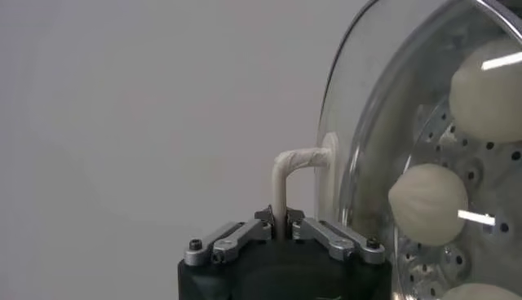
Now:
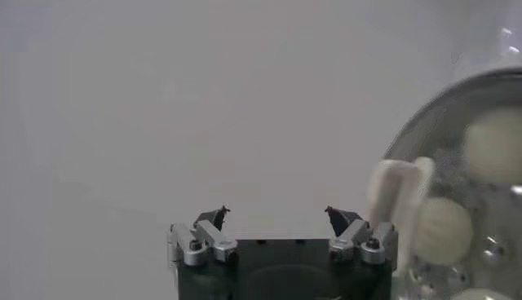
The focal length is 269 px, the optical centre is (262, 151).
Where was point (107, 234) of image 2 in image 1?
[80, 245]
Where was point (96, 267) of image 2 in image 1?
[76, 281]
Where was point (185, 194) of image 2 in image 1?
[155, 190]
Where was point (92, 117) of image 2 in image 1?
[36, 123]
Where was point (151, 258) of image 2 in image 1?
[132, 263]
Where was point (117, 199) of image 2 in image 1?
[83, 207]
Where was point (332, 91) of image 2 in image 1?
[301, 48]
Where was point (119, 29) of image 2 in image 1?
[42, 14]
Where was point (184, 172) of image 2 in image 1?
[150, 167]
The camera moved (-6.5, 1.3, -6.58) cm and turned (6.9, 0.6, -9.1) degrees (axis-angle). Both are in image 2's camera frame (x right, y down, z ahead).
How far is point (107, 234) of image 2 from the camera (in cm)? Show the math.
In image 1: (80, 245)
Lens distortion: small
With the camera's turn undone = (80, 245) rotated by (-6.9, -0.6, 9.1) degrees = (52, 251)
Shift in x = 52 − 107 = -55 px
Pixels from centre = 52 − 262 = -210 px
Depth = (focal length × move right − pixels from centre × move ahead) / shift = (269 × (-6.5) − (-210) × (-6.58)) / (-55) = (-1748.5 − 1381.8) / (-55) = -3130.3 / (-55) = 56.9 cm
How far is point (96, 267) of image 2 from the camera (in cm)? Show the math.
In image 1: (76, 281)
Lens distortion: small
With the camera's turn undone = (76, 281) rotated by (-6.9, -0.6, 9.1) degrees = (38, 290)
Shift in x = 38 − 96 = -58 px
Pixels from centre = 38 − 262 = -224 px
Depth = (focal length × move right − pixels from centre × move ahead) / shift = (269 × (-6.5) − (-224) × (-6.58)) / (-58) = (-1748.5 − 1473.92) / (-58) = -3222.42 / (-58) = 55.6 cm
